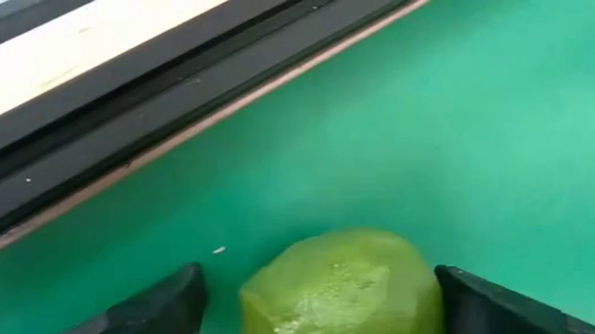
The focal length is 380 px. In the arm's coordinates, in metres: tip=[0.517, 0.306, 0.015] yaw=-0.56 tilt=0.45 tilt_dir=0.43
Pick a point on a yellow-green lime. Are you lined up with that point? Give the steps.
Yellow-green lime: pixel (342, 322)
Spot straight below the gripper: (321, 280)
Gap right in the image ≈ -0.005 m, ignoring height (the point only appears right of the landing spot because of the viewpoint)
Gap up in the image ≈ -0.005 m
Image right, in the arm's axes = (cos(yaw), sin(yaw)) = (cos(-0.56), sin(-0.56)) = (0.847, -0.531)
Image up, in the arm's axes = (-sin(yaw), cos(yaw)) = (0.531, 0.847)
Move = gap right * image right + gap up * image up = -0.005 * (0.847, -0.531) + (-0.005) * (0.531, 0.847) = (-0.007, -0.002) m
New position = tip + move = (0.517, 0.306) + (-0.007, -0.002) = (0.510, 0.304) m
Length of the move = sqrt((-0.007)^2 + (-0.002)^2) = 0.007 m
Lined up (within 0.02 m)? 0.007 < 0.02, so yes
